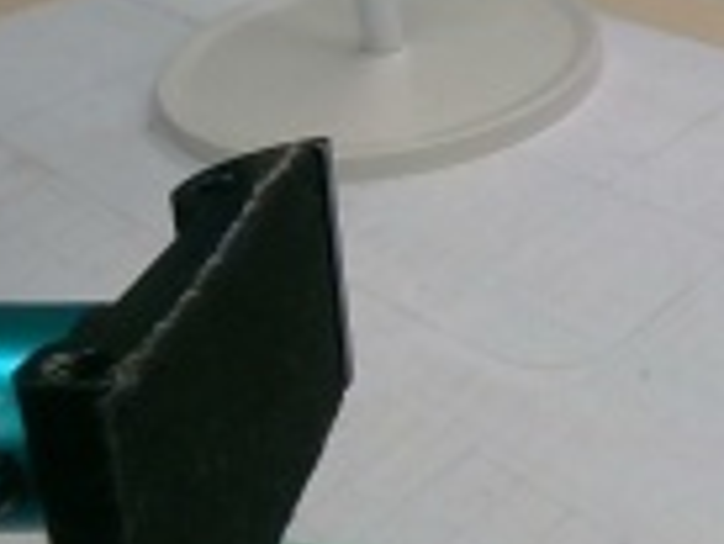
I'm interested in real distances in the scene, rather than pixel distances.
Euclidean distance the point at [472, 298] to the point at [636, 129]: 128 mm
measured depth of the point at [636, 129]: 474 mm
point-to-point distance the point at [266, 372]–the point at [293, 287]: 8 mm
